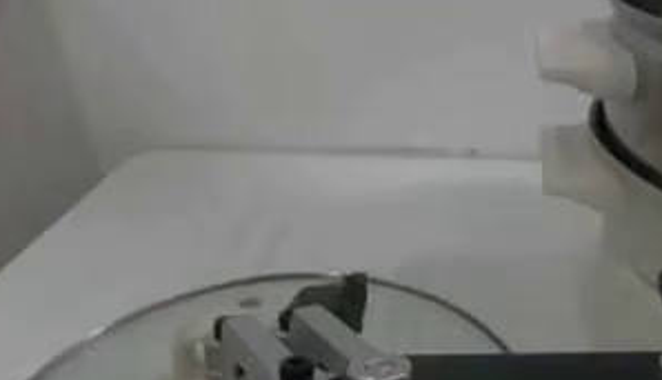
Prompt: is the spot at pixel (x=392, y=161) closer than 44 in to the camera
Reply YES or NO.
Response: YES

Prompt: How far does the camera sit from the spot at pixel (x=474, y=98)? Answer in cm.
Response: Roughly 69.1 cm.

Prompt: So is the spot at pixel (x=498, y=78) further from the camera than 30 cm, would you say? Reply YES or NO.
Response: YES

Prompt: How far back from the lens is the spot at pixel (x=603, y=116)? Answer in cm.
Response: The camera is 37.5 cm from the spot at pixel (x=603, y=116).

